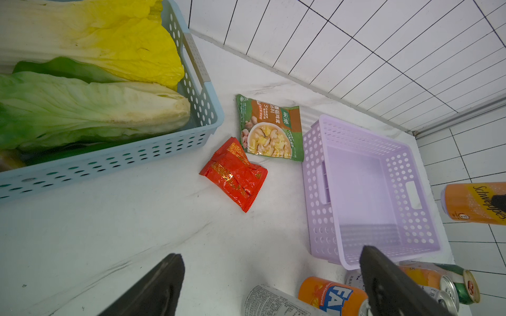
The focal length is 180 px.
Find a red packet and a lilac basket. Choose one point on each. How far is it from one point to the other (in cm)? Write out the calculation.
Red packet: pixel (238, 176), depth ≈ 29.3 cm
Lilac basket: pixel (366, 203), depth ≈ 45.5 cm
Difference in the image plane ≈ 31.8 cm
Depth difference = 45.5 - 29.3 = 16.2 cm
Distance = √(difference in the image plane² + depth difference²) = √(31.8² + 16.2²) = 35.7 cm
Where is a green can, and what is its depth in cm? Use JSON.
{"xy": [461, 275], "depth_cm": 33.4}
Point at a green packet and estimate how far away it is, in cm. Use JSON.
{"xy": [271, 127], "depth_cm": 36.8}
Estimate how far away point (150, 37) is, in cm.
21.2
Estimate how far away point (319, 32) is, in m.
0.394
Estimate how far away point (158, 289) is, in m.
0.070
